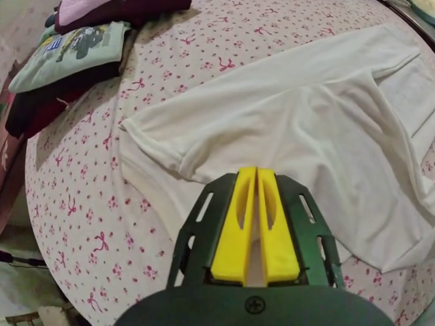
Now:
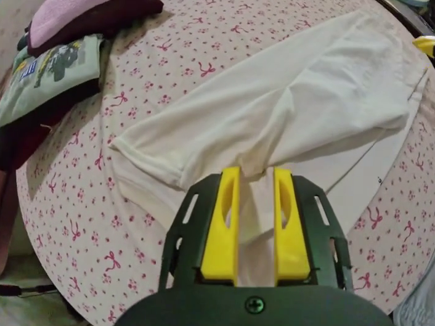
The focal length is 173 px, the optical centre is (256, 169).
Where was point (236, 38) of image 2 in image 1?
[258, 39]
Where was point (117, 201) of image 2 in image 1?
[117, 182]
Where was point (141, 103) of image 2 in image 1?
[157, 90]
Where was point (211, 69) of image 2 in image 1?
[231, 65]
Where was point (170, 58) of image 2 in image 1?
[191, 51]
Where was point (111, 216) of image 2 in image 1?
[108, 196]
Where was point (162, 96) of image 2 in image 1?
[179, 85]
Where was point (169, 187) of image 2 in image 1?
[169, 173]
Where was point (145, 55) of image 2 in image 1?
[168, 46]
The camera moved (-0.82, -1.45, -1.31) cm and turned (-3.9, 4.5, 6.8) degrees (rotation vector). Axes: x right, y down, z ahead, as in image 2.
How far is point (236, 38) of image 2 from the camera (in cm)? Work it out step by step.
Match in image 1: (258, 39)
Lens distortion: too large to triangulate
Depth by eye ≈ 24.0 cm
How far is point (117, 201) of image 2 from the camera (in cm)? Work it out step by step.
Match in image 1: (117, 182)
Lens distortion: too large to triangulate
Depth by eye ≈ 17.0 cm
